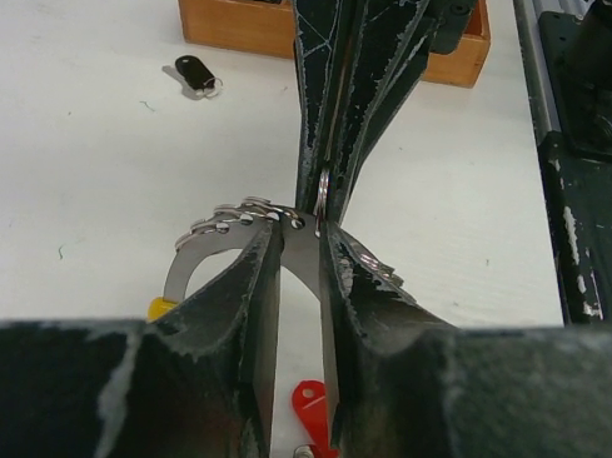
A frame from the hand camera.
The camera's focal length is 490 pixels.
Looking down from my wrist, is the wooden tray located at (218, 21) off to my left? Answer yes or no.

yes

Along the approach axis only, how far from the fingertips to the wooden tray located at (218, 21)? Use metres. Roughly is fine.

about 0.28 m

